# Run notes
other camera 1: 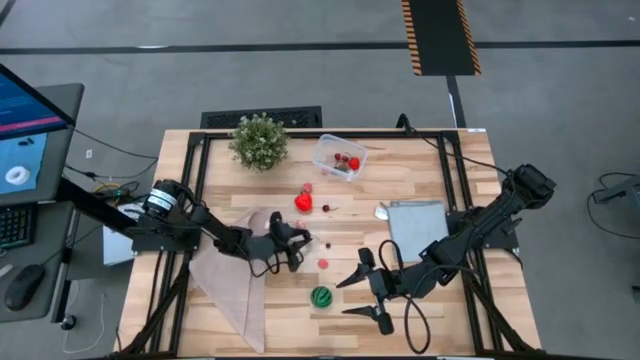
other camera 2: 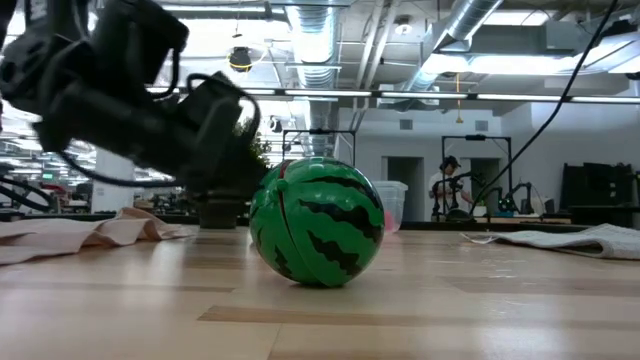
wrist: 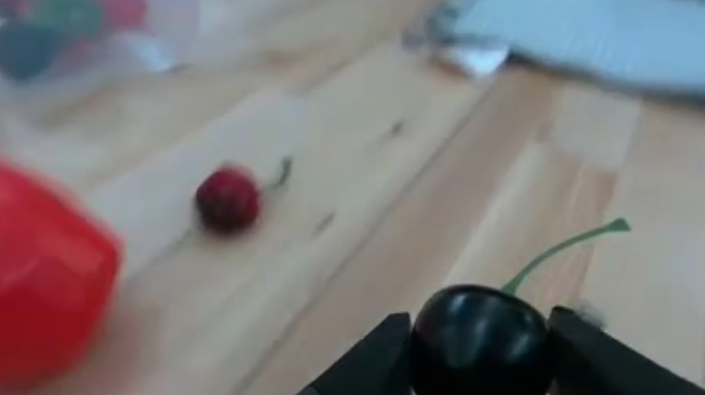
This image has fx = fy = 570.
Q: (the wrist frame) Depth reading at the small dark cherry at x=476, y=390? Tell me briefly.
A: 9.1cm from the camera.
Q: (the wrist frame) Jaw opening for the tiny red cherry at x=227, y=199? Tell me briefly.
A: Something like 2.3cm.
